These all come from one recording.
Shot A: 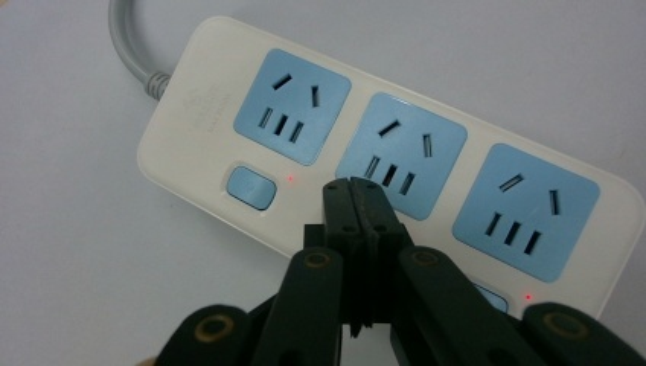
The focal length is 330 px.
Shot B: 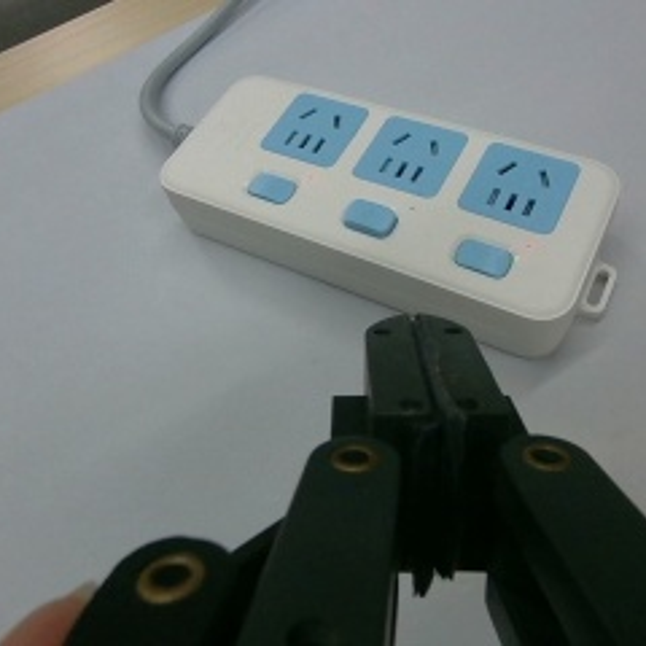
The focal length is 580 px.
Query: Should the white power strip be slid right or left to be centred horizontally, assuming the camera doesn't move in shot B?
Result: Left
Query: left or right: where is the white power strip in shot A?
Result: Left
